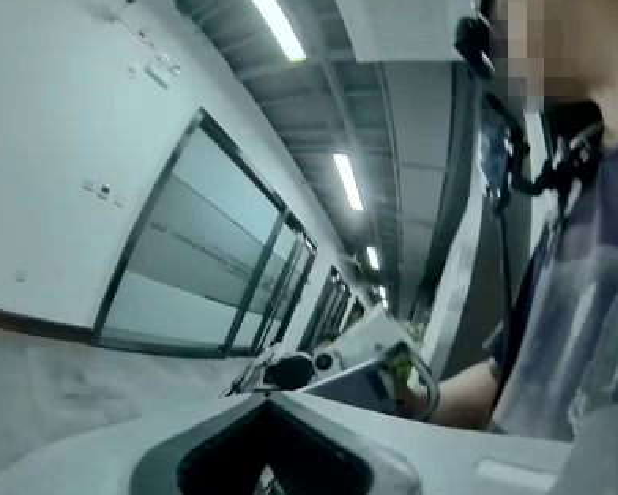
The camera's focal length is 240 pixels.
| the spot at pixel (210, 380) compared to the spot at pixel (155, 160), nearer | The spot at pixel (155, 160). |
| the spot at pixel (144, 240) compared to the spot at pixel (221, 147), nearer | The spot at pixel (144, 240). |
| the spot at pixel (467, 284) compared to the spot at pixel (145, 128), nearer | The spot at pixel (467, 284). |
| true distance the spot at pixel (221, 147) to the spot at pixel (145, 128) | 1.0 m. |
